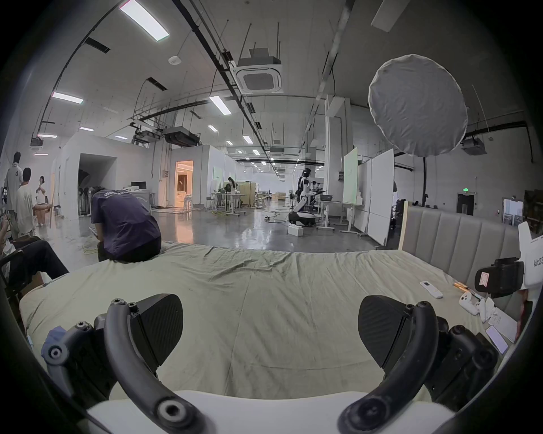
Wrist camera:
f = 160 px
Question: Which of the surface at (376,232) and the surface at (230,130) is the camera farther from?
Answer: the surface at (230,130)

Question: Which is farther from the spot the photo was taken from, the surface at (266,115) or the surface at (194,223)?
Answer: the surface at (266,115)

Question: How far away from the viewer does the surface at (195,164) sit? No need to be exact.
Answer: about 21 ft

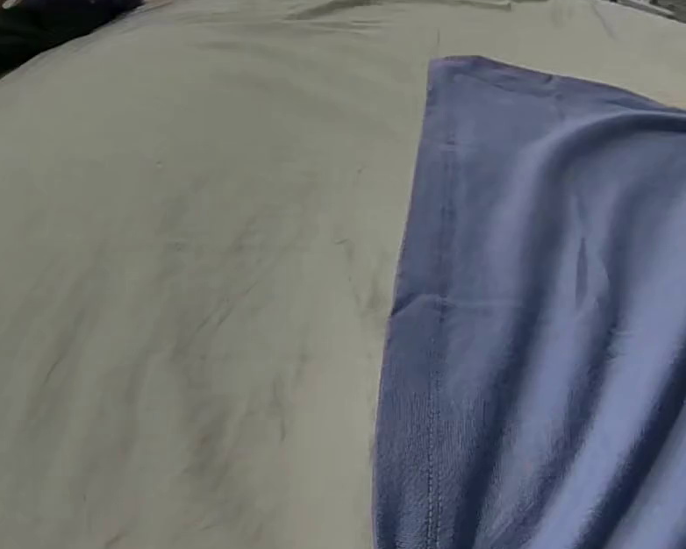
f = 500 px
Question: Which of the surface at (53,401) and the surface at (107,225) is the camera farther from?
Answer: the surface at (107,225)

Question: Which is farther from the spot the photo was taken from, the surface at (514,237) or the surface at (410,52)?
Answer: the surface at (410,52)

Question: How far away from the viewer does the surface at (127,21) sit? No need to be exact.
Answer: about 2 ft

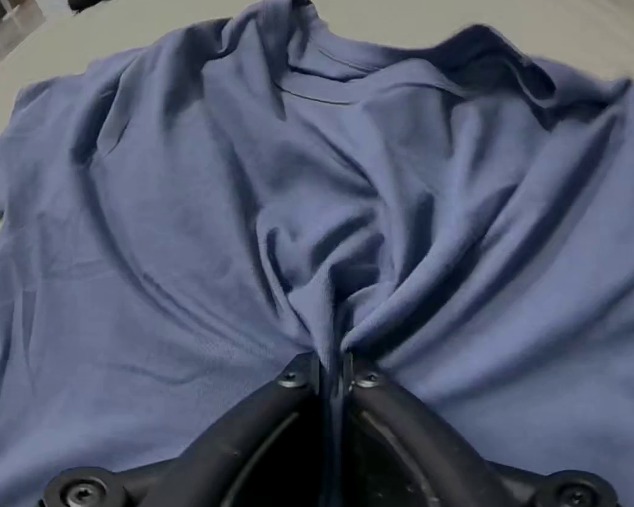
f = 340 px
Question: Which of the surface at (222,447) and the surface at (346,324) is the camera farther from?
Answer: the surface at (346,324)

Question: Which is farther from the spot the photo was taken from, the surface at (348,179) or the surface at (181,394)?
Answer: the surface at (348,179)

